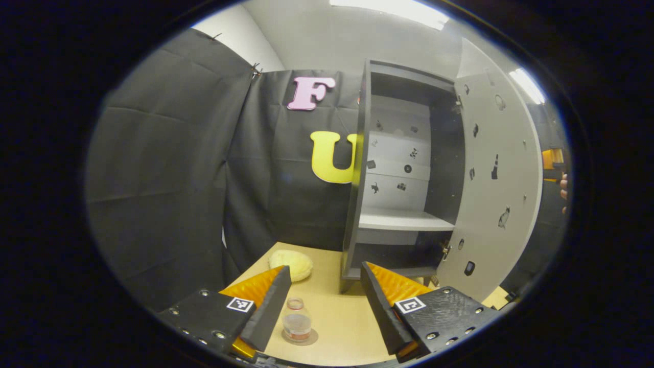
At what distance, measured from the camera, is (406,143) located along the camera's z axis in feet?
2.32

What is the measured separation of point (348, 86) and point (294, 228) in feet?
3.66

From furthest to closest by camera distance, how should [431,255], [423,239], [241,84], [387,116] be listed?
[241,84]
[387,116]
[423,239]
[431,255]

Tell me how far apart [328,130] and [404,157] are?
18.43 inches

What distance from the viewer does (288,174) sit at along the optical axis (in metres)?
0.89

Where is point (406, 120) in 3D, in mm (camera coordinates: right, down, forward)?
(415, -384, 700)

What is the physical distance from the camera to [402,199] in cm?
73.0

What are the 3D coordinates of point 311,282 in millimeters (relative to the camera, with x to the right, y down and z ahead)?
(-59, 460, 572)

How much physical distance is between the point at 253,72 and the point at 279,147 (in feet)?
2.70

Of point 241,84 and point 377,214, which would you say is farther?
point 241,84

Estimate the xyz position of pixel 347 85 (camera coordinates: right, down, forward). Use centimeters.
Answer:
(15.0, -79.1, 92.1)

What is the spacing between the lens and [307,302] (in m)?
0.44

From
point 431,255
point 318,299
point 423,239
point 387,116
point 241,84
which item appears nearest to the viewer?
point 318,299

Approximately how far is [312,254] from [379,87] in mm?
1022

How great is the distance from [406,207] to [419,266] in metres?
0.34

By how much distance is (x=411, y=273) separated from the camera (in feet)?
1.50

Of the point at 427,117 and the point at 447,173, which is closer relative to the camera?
the point at 447,173

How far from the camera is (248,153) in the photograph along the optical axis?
0.89 metres

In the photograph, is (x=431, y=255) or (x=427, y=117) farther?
(x=427, y=117)

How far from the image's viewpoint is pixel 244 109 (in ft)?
2.94

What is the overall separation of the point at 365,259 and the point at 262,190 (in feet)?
2.23

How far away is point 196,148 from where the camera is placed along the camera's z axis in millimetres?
639

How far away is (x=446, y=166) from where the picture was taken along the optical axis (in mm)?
543
